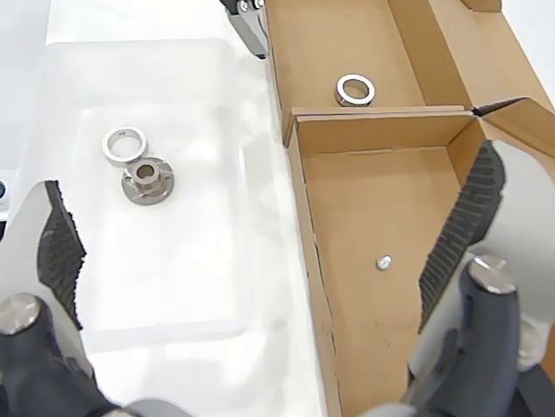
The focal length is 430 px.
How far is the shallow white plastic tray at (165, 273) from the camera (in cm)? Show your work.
Actual size ≈ 30.7 cm
Edge pixels: (120, 42), (137, 344)
Size in pixels = √((137 - 120)² + (344 - 42)²) = 302 px
Distance from the camera = focal length × actual size / size in pixels = 430 × 30.7 / 302 = 43.7 cm
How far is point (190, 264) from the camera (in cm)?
43.0
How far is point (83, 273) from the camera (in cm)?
41.3
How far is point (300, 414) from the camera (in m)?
0.37
